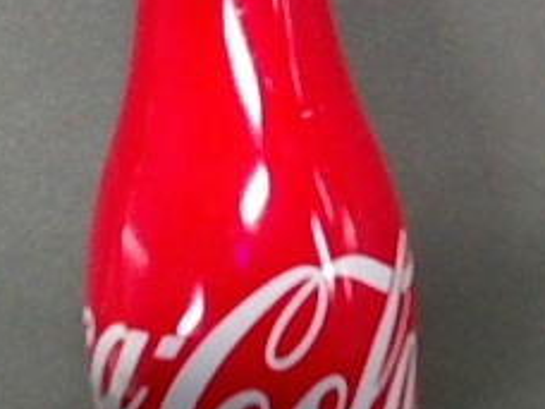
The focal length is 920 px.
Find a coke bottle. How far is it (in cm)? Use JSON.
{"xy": [249, 314], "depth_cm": 11.9}
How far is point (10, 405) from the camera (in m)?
0.18
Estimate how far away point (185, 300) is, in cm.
11.9
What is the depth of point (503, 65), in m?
0.17
